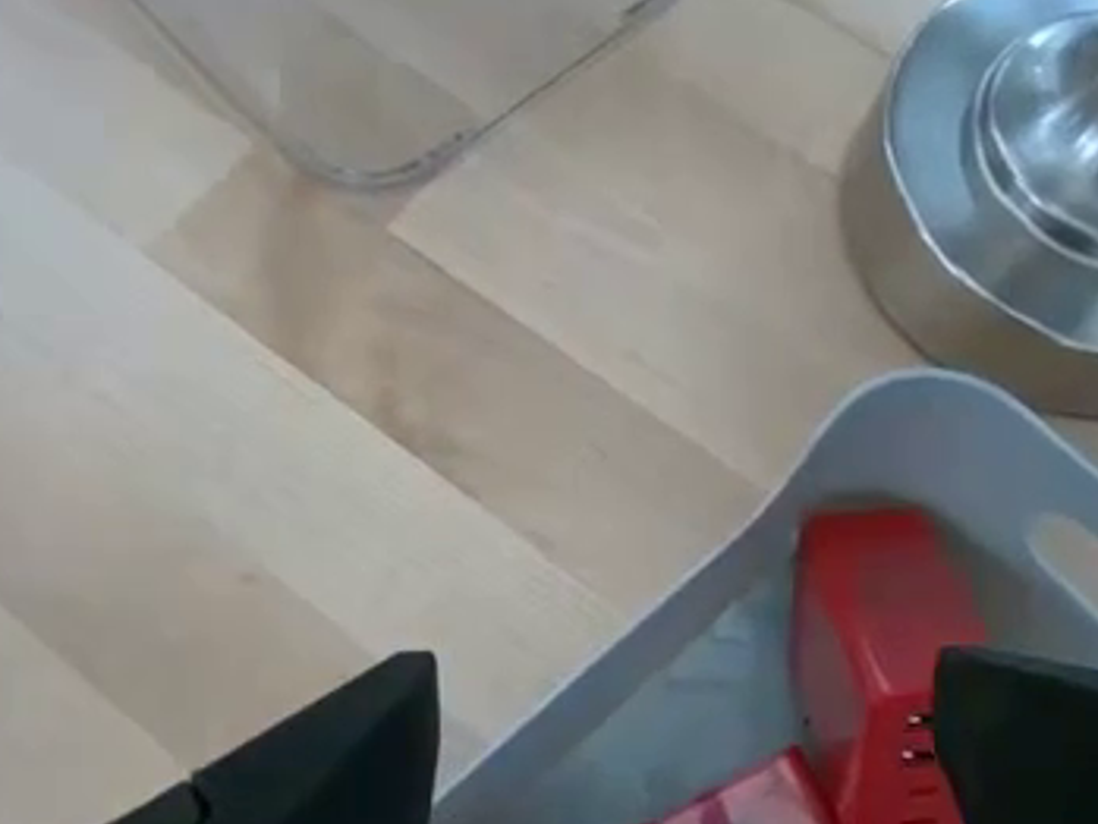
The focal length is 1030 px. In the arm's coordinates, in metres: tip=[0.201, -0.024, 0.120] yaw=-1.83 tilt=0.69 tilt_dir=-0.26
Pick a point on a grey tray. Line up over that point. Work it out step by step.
Grey tray: pixel (923, 435)
Spot straight below the gripper: (648, 793)
Gap right in the picture ≈ 0.051 m
Gap up in the picture ≈ 0.062 m
Picture right, in the arm's axes = (cos(yaw), sin(yaw)) = (cos(-1.83), sin(-1.83)) = (-0.256, -0.967)
Picture up, in the arm's axes = (-sin(yaw), cos(yaw)) = (0.967, -0.256)
Move = gap right × picture right + gap up × picture up = 0.051 × (-0.256, -0.967) + 0.062 × (0.967, -0.256) = (0.047, -0.065) m
Goal = tip + move = (0.201, -0.024) + (0.047, -0.065) = (0.248, -0.089) m
Distance to move = √(0.047² + (-0.065)²) = 0.080 m
Lined up before the move (within 0.02 m)? 0.080 ≥ 0.02, so no
